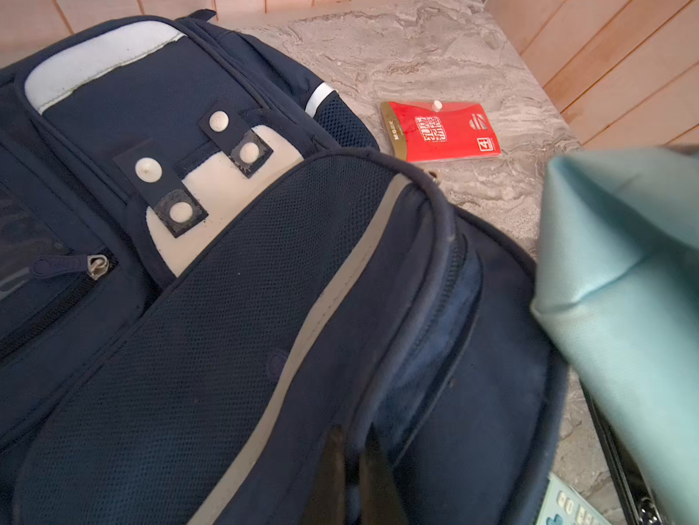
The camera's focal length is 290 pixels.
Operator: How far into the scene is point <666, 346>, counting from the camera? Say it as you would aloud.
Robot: sixty-four millimetres
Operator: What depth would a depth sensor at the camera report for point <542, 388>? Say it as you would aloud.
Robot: seventy-nine millimetres
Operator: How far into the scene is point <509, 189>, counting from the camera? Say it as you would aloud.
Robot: three hundred ninety-eight millimetres
